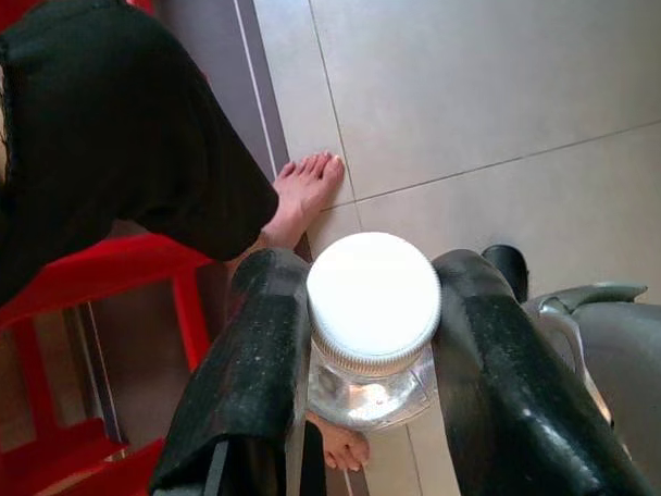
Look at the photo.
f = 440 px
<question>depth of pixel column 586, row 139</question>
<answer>59.7 cm</answer>
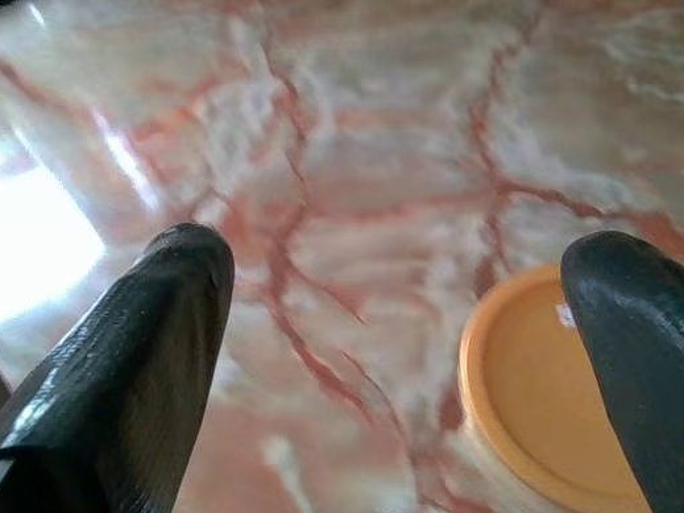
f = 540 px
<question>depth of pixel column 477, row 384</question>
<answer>24.0 cm</answer>
